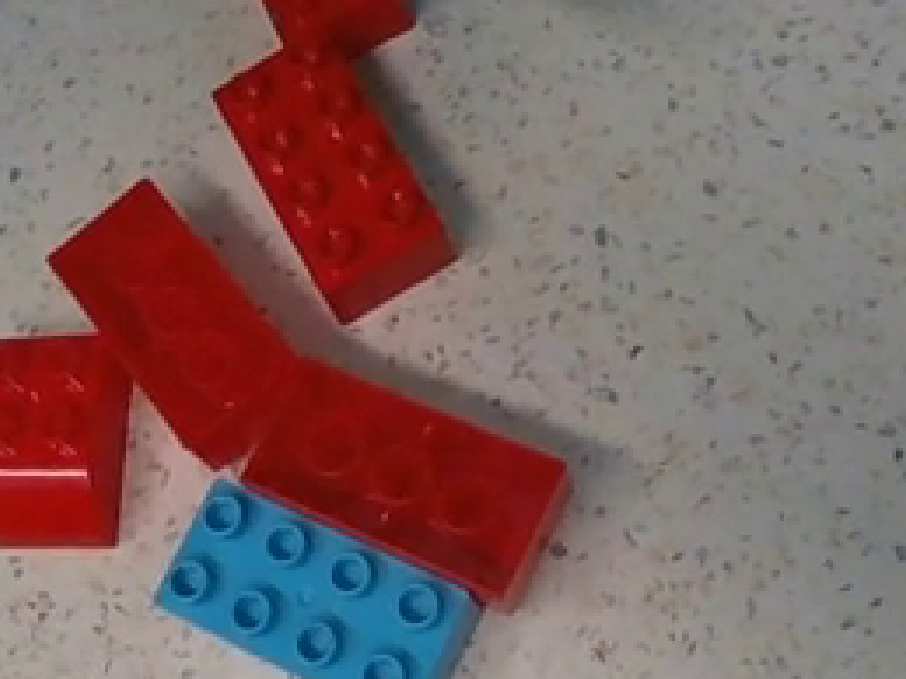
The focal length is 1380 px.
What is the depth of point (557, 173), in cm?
32.2
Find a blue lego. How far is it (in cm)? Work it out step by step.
Location: (344, 617)
Opposite edges: (185, 536), (451, 669)
Apparent size = √((451 − 185)² + (669 − 536)²) = 297 px
Real size ≈ 6.6 cm
Depth = focal length × real size ÷ apparent size = 1380 × 6.6 ÷ 297 = 30.7 cm
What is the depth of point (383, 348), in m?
0.32
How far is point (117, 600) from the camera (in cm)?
32.4
